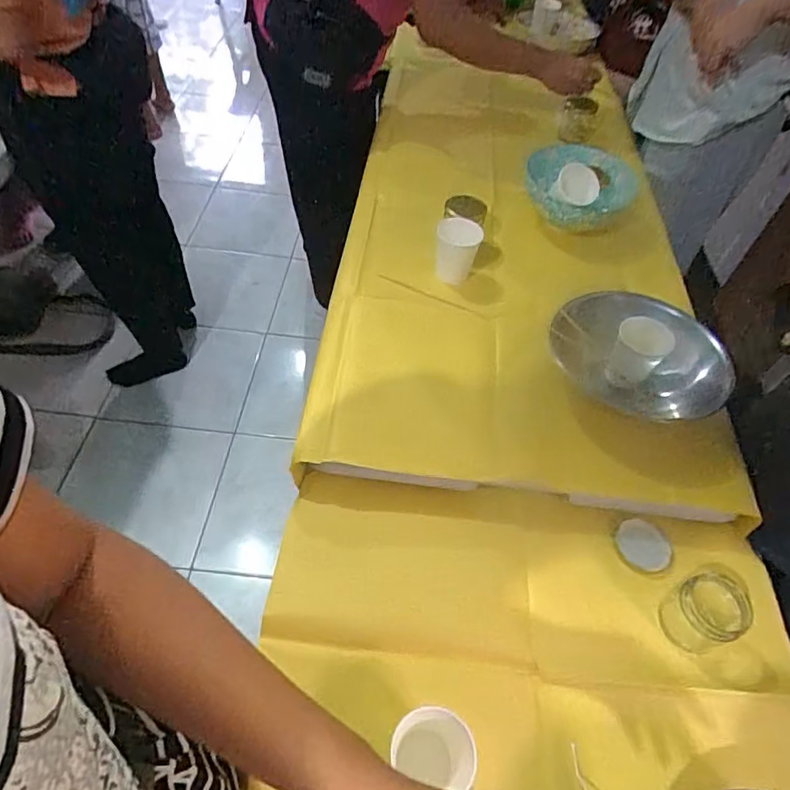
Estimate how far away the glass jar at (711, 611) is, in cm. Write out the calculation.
Opposite edges: (658, 611), (753, 611)
Real span: about 10.7 cm
Span in the image = 753 - 658 = 95 px
Focal length: about 540 px
Depth = focal length * real span / span in the image = 540 * 10.7 / 95 = 60.8 cm
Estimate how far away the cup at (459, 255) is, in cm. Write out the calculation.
Opposite edges: (457, 216), (457, 285)
Real span: about 11.5 cm
Span in the image = 285 - 216 = 69 px
Depth = focal length * real span / span in the image = 540 * 11.5 / 69 = 90.0 cm
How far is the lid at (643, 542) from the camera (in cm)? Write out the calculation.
Opposite edges: (614, 545), (671, 545)
Real span: about 7.3 cm
Span in the image = 671 - 614 = 57 px
Depth = focal length * real span / span in the image = 540 * 7.3 / 57 = 69.2 cm
